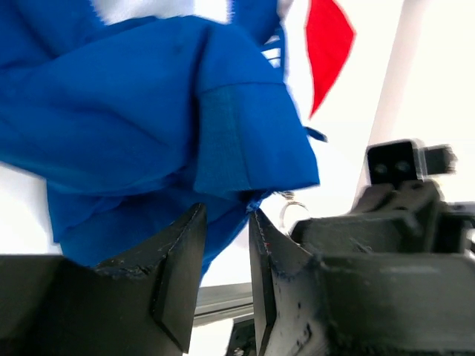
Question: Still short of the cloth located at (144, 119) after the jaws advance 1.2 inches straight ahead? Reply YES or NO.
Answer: NO

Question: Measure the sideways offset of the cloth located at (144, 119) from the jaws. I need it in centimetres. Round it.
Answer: 4 to the left

